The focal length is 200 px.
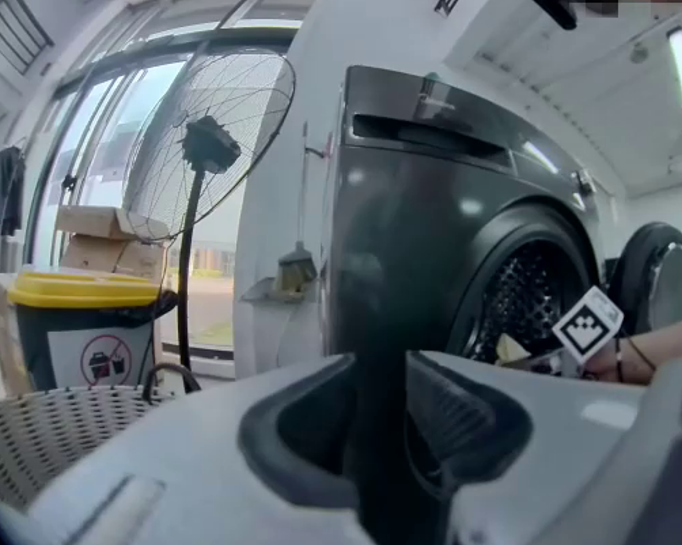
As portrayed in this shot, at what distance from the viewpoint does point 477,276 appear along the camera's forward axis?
16.5 cm

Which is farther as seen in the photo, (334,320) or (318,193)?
(318,193)

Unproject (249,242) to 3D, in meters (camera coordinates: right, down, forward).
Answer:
(-0.396, -0.122, 0.856)

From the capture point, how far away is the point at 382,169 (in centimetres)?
15.7

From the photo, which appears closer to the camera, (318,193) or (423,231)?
(423,231)

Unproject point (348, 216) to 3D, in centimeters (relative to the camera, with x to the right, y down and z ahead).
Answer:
(0.5, -4.3, 15.5)

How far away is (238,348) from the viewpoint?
2.743ft

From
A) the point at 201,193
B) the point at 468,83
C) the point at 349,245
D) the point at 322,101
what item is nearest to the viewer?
the point at 349,245

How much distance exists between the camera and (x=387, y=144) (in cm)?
16.0

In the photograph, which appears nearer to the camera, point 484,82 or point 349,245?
point 349,245

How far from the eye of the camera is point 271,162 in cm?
86.8

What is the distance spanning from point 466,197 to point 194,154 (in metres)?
0.81

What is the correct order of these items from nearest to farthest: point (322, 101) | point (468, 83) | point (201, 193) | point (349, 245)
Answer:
point (349, 245) < point (201, 193) < point (322, 101) < point (468, 83)

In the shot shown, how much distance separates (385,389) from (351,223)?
0.14 metres

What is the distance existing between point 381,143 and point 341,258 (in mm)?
110

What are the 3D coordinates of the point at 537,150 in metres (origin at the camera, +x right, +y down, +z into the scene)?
(0.279, -0.175, 0.183)

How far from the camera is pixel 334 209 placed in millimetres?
155

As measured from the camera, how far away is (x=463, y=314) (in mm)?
162

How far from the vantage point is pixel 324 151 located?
910mm

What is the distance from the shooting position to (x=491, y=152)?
174 mm

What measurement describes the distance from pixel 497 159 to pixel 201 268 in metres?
1.34

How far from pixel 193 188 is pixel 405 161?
2.529 feet

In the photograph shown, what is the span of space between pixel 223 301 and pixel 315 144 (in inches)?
39.37
